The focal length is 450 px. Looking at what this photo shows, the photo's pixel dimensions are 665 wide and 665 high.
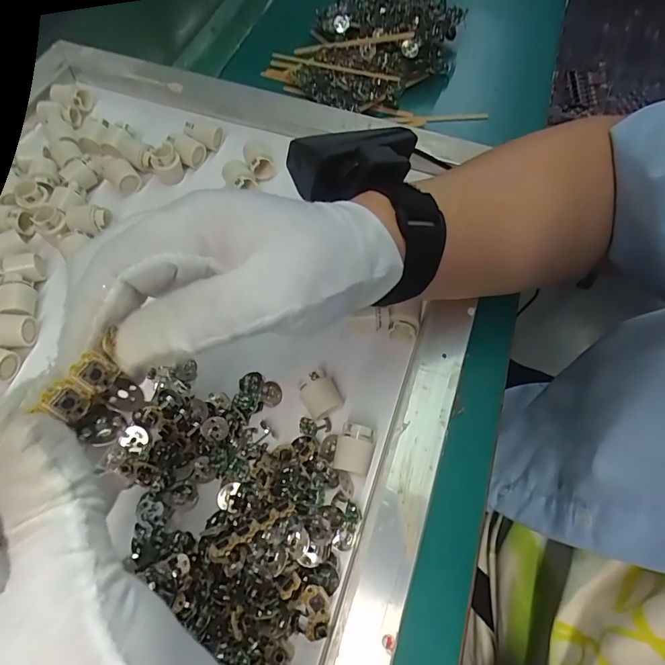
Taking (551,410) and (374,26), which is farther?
(374,26)

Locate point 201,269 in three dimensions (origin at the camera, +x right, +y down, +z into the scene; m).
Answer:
(-0.047, -0.023, 0.160)

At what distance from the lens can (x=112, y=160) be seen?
0.345 metres

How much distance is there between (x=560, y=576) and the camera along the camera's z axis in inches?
9.71

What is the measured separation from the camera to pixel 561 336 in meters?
1.154

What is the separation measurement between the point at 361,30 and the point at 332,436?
37.7cm

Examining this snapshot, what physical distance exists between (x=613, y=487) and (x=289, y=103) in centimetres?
35.2

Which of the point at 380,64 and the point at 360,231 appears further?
the point at 380,64

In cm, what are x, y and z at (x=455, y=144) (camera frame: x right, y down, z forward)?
(9.8, -15.0, 35.7)

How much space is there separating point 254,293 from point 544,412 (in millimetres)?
272

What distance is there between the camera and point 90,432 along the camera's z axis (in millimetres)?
146

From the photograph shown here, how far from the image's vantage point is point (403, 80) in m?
0.399

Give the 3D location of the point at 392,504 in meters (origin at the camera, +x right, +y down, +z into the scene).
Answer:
(0.032, 0.090, 0.234)

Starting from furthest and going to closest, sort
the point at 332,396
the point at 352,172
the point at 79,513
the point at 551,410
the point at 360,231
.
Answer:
the point at 551,410 > the point at 332,396 > the point at 352,172 > the point at 360,231 > the point at 79,513

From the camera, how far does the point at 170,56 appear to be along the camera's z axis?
1.421 feet

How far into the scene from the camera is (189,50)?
1.445 ft

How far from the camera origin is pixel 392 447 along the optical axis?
0.812 feet

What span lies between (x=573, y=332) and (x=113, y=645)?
1237 mm

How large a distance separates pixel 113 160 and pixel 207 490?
261 mm

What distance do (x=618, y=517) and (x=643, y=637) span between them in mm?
44

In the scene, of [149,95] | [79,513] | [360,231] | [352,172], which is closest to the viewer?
[79,513]

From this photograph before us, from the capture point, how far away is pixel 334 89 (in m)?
0.396

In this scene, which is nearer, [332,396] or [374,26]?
[332,396]
